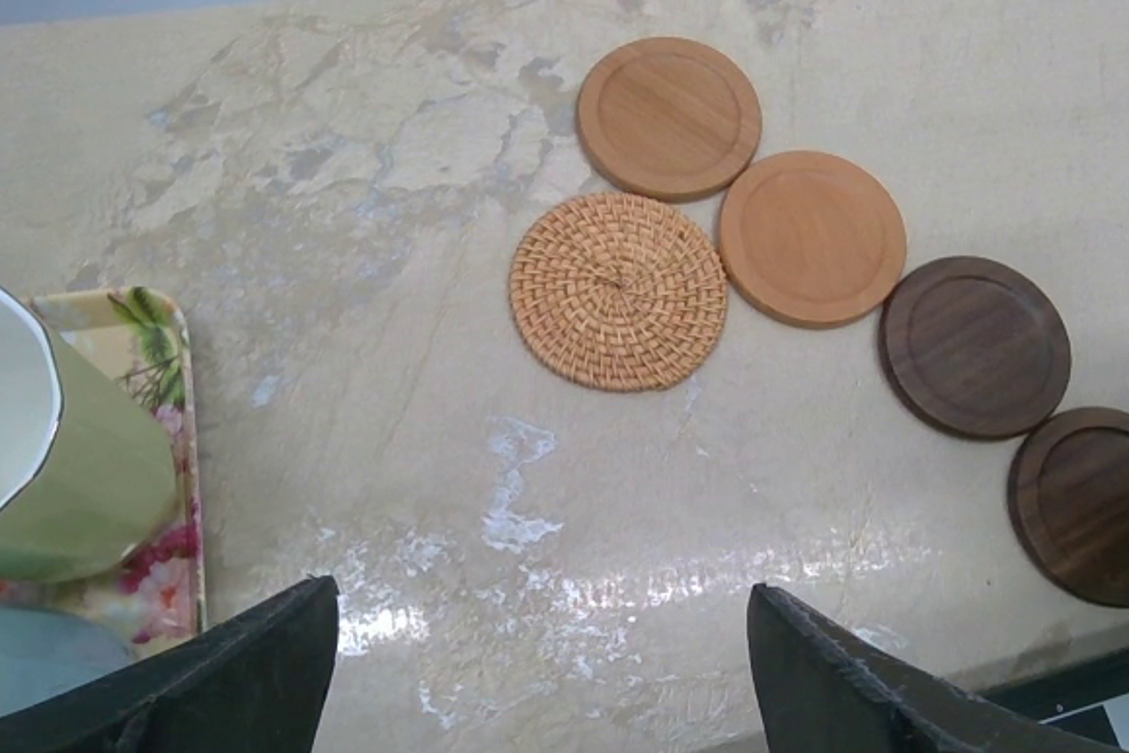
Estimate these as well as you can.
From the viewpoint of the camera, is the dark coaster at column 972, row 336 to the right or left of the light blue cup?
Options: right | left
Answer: right
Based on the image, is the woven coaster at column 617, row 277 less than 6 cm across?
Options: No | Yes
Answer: No
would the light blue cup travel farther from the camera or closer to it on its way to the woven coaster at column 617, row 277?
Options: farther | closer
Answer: farther
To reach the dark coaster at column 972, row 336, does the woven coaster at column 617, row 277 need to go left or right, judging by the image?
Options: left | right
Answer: right
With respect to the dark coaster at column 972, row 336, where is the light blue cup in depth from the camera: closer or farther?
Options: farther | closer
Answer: closer
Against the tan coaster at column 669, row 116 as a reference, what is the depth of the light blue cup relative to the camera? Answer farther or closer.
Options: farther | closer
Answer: closer
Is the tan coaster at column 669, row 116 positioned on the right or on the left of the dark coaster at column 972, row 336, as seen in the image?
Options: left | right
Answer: left
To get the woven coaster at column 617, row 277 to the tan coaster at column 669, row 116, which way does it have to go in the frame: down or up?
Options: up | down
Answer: up
